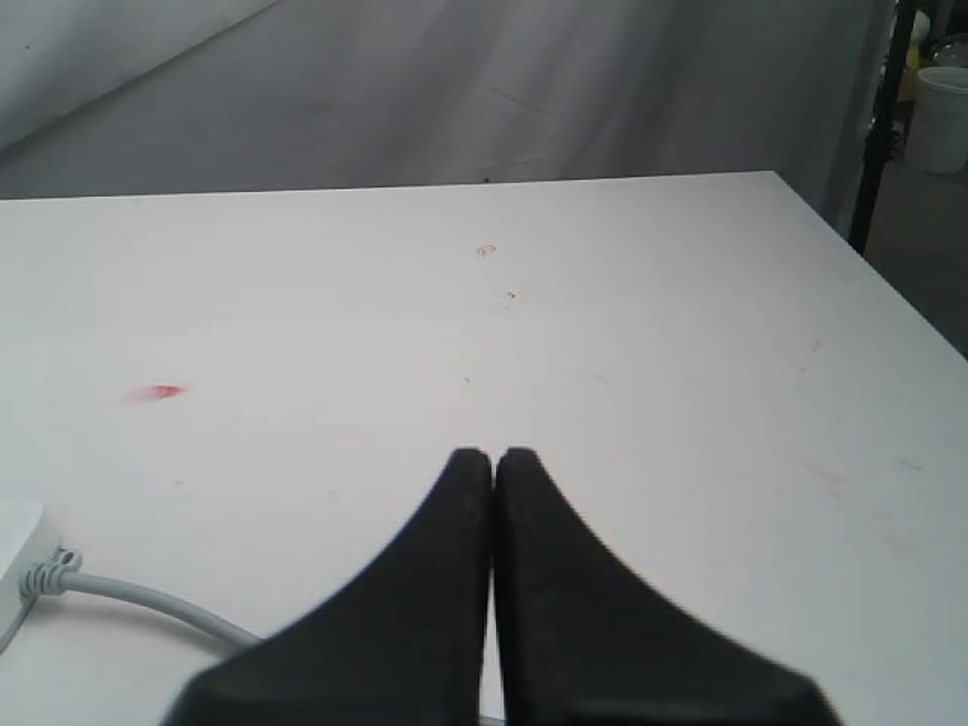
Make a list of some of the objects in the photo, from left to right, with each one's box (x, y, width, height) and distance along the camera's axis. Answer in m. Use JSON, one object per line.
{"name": "gray fabric curtain", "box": [0, 0, 892, 219], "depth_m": 0.907}
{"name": "black metal pole", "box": [849, 0, 69, 254], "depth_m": 0.924}
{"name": "white plastic bucket", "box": [906, 67, 62, 107], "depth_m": 2.517}

